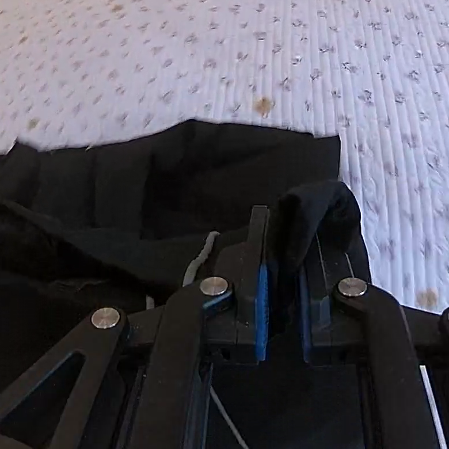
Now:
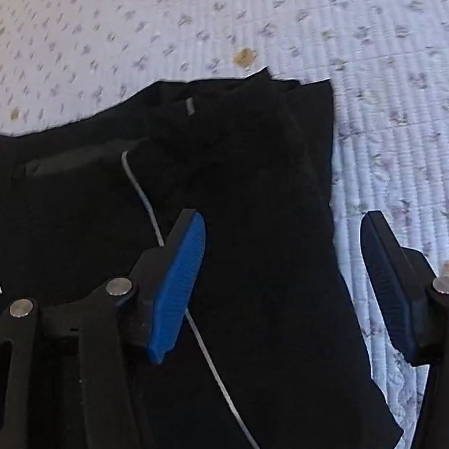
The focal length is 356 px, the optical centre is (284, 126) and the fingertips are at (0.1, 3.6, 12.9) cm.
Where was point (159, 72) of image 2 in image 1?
[183, 108]
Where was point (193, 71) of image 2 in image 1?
[215, 111]
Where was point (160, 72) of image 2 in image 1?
[185, 109]
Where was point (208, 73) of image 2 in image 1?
[229, 115]
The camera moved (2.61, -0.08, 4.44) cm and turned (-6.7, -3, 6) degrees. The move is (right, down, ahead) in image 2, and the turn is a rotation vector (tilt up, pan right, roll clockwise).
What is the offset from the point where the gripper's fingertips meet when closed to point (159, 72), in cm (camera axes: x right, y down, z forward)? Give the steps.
Same point in image 1: (183, 108)
Lens distortion: too large to triangulate
Depth ≈ 29.9 cm
Right of the camera ≈ -11.1 cm
Down from the camera ≈ -4.8 cm
Offset = (right, down, depth) − fingertips = (-11.1, -4.8, 29.9) − (0.1, 3.6, 12.9) = (-11.2, -8.4, 17.0) cm
Is that point where the fingertips would close? no
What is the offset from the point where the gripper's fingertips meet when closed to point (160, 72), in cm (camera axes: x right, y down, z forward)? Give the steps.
Same point in image 1: (185, 109)
Lens distortion: too large to triangulate
Depth ≈ 29.9 cm
Right of the camera ≈ -11.0 cm
Down from the camera ≈ -4.8 cm
Offset = (right, down, depth) − fingertips = (-11.0, -4.8, 29.9) − (0.1, 3.6, 12.9) = (-11.1, -8.4, 17.0) cm
Is that point where the fingertips would close? no
